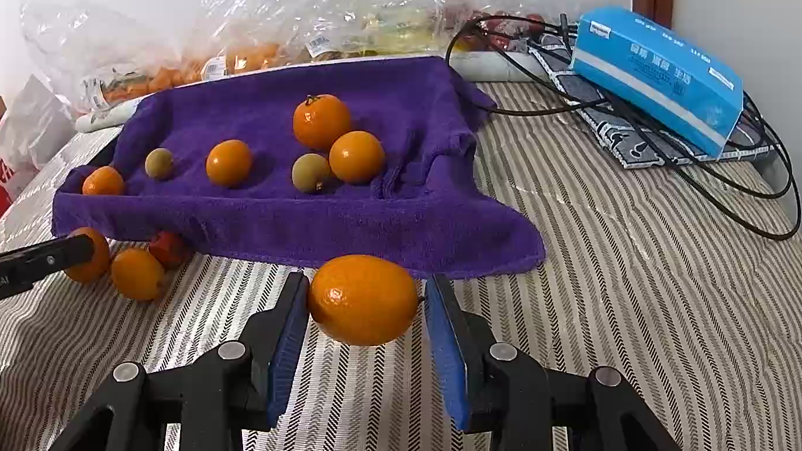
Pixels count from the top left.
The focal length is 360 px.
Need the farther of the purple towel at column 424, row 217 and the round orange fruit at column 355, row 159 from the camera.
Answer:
round orange fruit
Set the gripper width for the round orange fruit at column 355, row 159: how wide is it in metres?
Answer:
0.035
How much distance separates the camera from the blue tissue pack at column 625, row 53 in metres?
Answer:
0.215
